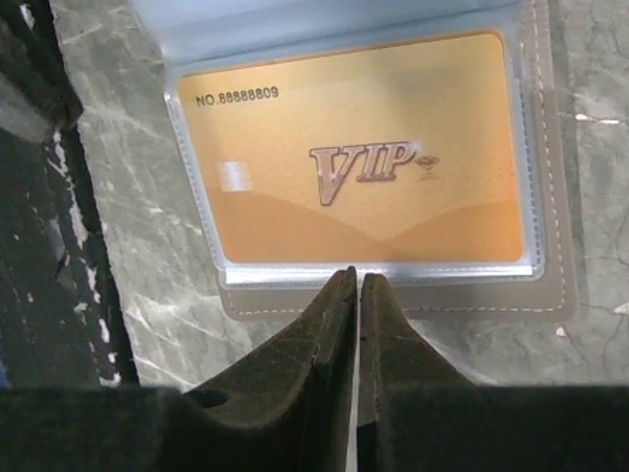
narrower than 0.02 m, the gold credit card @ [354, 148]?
No
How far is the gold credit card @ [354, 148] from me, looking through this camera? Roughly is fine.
About 0.15 m
